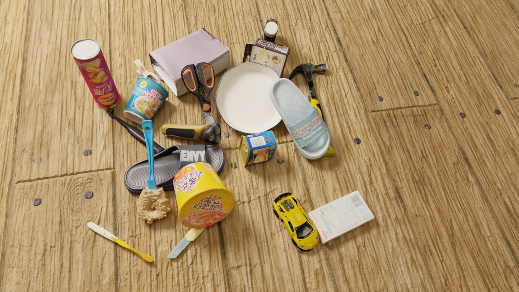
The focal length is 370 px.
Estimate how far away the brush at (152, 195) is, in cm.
90.9
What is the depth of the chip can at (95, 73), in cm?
98.6
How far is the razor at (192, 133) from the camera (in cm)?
101.4
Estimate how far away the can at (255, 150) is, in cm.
99.7
